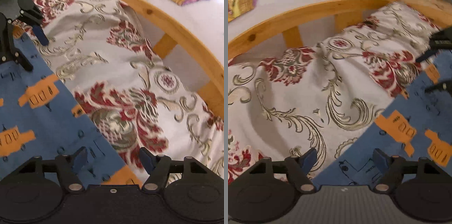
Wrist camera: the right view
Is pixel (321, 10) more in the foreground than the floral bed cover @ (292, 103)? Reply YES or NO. NO
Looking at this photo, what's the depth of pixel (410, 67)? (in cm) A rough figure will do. 24 cm
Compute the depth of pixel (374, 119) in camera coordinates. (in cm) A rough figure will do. 19 cm
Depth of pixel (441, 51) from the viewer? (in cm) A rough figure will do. 26 cm
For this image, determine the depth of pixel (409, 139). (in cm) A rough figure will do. 17 cm
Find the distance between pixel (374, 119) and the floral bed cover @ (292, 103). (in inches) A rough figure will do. 6 in
